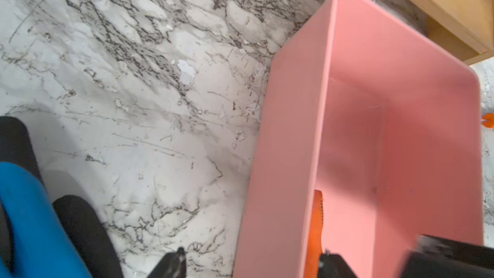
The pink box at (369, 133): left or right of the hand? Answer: right
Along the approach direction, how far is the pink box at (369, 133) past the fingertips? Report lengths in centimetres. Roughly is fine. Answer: around 16 cm
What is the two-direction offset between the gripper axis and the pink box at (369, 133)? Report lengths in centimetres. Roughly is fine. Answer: right by 11 cm, then down by 5 cm
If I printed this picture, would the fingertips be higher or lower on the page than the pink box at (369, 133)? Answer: lower
